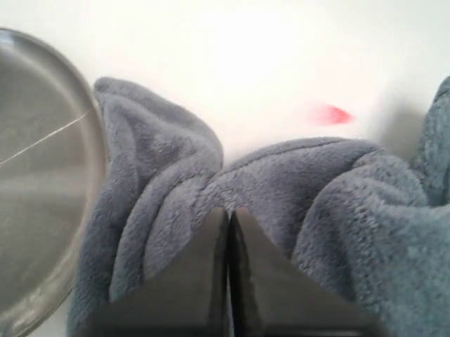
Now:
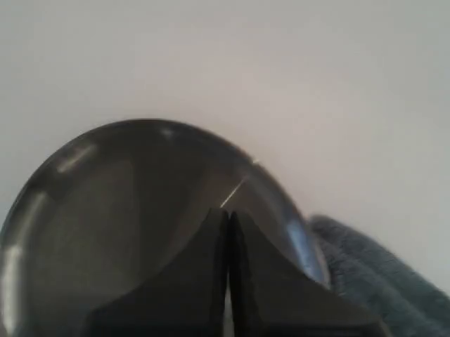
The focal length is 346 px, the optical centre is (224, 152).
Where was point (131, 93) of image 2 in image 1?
out of view
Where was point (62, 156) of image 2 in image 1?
out of view
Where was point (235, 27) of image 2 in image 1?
out of view
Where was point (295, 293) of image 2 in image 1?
on the gripper
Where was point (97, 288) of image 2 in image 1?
out of view
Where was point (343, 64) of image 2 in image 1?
out of view
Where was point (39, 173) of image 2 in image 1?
out of view
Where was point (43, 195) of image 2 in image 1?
out of view
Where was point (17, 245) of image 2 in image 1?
out of view
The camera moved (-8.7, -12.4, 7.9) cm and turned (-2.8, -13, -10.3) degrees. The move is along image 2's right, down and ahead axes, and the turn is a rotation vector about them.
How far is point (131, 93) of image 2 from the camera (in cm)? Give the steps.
Same point in image 1: out of view, so can't triangulate
Depth by eye ≈ 28.1 cm
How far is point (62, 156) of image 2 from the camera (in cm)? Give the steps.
Same point in image 1: out of view, so can't triangulate
Depth by eye ≈ 28.4 cm
